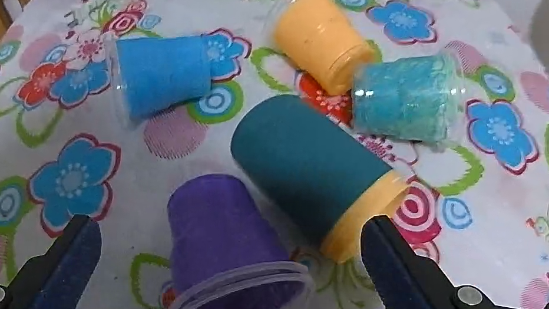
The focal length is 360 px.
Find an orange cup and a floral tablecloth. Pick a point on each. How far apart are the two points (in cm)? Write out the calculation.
Orange cup: at (318, 39), depth ≈ 28.0 cm
Floral tablecloth: at (92, 307), depth ≈ 20.4 cm
Offset across the image ≈ 24.9 cm
Depth offset = 28.0 − 20.4 = 7.6 cm
Total distance = √(offset across the image² + depth offset²) = √(24.9² + 7.6²) = 26.0 cm
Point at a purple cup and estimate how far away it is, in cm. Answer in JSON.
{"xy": [226, 248], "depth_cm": 16.1}
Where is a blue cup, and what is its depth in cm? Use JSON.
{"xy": [162, 74], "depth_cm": 27.2}
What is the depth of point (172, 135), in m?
0.293
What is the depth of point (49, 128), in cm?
31.5
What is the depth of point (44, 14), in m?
0.466
